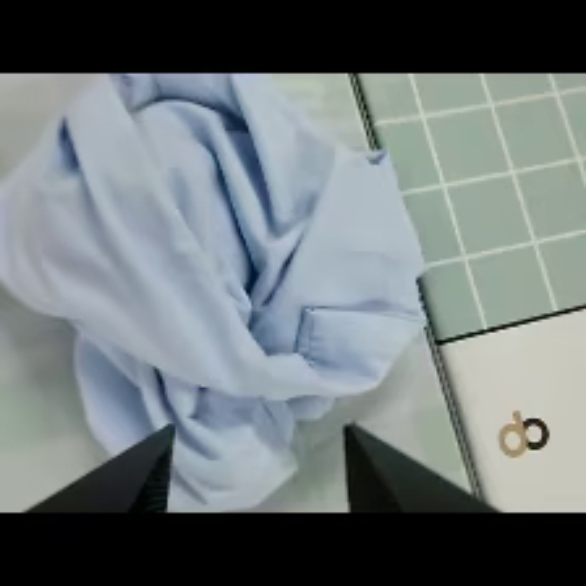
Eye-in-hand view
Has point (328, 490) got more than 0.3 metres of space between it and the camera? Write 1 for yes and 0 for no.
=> 1
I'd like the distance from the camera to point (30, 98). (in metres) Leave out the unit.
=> 0.378
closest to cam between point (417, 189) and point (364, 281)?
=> point (364, 281)
